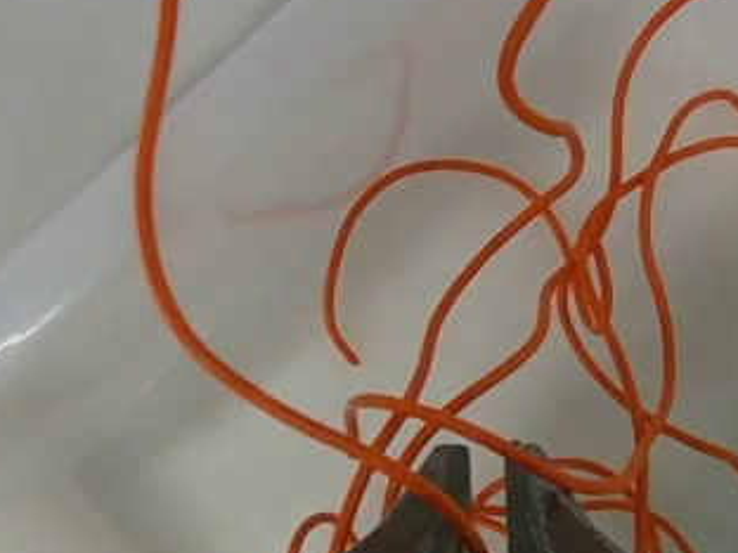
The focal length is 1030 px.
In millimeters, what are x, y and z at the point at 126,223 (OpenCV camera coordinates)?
(-43, -9, 192)

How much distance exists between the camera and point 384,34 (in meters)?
0.19

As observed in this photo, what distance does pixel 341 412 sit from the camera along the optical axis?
0.19 m

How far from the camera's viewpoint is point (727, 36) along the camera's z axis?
179mm

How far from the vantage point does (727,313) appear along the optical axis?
17.9cm

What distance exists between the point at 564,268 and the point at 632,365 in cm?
2.2

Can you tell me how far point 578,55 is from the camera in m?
0.18

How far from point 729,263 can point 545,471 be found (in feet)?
0.24

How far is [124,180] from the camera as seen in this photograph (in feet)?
0.64

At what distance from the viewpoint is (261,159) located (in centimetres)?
19.1

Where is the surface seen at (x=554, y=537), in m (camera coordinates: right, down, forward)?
(0.019, 0.027, 0.101)

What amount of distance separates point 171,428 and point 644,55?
110 mm

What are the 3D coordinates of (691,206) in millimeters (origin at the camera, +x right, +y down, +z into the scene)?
(58, -13, 180)

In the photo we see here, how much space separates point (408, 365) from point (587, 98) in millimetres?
58

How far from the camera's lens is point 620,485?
180mm

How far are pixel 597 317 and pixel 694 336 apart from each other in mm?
18

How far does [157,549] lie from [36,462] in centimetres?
2.8

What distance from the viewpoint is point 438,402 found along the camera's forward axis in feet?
0.61
